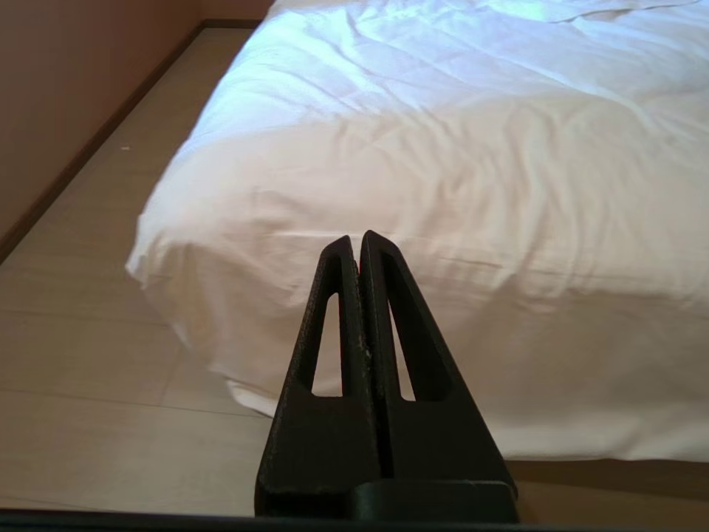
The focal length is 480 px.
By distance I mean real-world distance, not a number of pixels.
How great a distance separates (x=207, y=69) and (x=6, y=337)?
4.900 feet

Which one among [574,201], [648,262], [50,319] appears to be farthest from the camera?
[50,319]

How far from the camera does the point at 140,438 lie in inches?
33.55

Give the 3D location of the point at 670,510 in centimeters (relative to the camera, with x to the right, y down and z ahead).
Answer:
(51.1, 39.8, 80.8)

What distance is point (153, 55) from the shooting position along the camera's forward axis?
195.6 cm

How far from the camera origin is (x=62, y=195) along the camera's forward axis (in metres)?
1.383

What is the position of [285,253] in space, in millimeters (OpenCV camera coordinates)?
(-68, -12, 459)

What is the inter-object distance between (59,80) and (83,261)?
61.3 cm

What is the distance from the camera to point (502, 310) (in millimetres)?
450

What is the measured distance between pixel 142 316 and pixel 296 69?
70.0 cm

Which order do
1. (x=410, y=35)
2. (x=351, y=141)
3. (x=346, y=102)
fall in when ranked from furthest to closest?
1. (x=410, y=35)
2. (x=346, y=102)
3. (x=351, y=141)

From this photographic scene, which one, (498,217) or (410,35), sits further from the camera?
(410,35)

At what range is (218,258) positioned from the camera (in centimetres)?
45.2

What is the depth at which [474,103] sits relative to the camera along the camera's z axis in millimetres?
582

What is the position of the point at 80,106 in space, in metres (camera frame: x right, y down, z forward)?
(-0.893, -0.520, 1.482)

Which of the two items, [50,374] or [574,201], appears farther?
[50,374]

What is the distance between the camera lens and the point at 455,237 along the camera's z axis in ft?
1.450

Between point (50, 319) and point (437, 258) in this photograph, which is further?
point (50, 319)

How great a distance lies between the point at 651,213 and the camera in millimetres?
452

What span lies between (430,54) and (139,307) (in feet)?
2.717

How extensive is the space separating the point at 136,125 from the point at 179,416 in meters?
1.245

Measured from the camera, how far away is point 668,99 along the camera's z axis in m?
0.613

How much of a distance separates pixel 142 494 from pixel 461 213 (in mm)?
720
